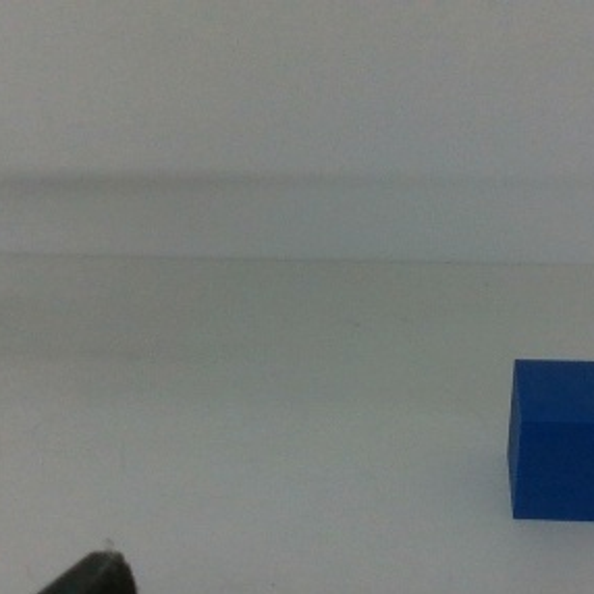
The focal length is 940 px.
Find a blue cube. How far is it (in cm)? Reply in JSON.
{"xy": [578, 439], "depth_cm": 36.7}
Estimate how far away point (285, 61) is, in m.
0.584
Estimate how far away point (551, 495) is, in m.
0.388
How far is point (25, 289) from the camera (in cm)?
59.3
